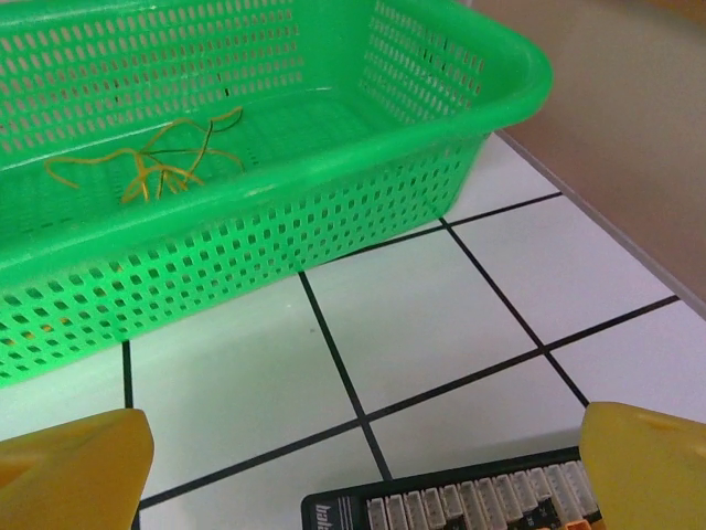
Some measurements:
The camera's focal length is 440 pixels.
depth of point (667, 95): 11.2 inches.
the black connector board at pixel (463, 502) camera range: 6.2 inches.
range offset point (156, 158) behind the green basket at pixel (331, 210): 4.5 inches.
